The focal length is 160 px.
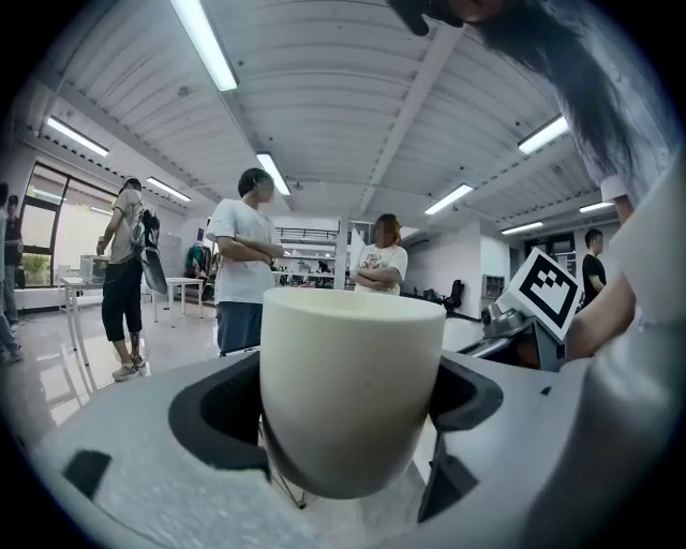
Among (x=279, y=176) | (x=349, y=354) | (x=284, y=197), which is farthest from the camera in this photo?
(x=284, y=197)

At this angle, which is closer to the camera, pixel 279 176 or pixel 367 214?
pixel 279 176

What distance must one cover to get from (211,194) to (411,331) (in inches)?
185.84

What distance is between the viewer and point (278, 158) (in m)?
2.186

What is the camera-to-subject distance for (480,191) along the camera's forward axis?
2349 mm

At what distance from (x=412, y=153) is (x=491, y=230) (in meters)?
3.476

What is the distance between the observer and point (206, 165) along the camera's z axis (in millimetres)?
2049

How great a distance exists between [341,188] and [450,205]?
2265 millimetres

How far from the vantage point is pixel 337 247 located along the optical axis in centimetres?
384.6

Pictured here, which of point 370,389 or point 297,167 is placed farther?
point 297,167

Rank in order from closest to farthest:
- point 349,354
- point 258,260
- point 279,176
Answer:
point 349,354
point 258,260
point 279,176

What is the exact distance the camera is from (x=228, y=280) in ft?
2.522

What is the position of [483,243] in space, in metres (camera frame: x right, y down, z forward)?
(3.679, -0.779, 3.409)

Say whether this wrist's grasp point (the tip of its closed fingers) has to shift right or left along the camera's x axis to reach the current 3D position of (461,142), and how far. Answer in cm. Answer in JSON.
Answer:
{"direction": "right", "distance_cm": 151.2}

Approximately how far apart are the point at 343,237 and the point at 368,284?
2934 millimetres

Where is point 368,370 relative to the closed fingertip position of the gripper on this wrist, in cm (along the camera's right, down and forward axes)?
(0.1, -2.1, -6.0)

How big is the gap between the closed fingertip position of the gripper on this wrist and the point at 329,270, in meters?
3.850

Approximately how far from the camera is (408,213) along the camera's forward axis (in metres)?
3.957

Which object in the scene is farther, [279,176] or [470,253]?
[470,253]

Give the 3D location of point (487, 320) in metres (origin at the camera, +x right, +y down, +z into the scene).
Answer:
(0.171, 0.055, 0.151)

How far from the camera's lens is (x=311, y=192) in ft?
10.668

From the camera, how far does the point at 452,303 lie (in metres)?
3.935

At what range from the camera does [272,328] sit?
0.058 m

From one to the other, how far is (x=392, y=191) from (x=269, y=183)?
2784mm

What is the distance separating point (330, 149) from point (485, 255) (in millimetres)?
4321

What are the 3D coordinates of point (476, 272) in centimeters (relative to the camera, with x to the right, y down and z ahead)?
(348.8, -2.2, 353.5)

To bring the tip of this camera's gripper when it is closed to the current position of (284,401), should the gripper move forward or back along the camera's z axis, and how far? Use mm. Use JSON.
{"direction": "back", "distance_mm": 55}
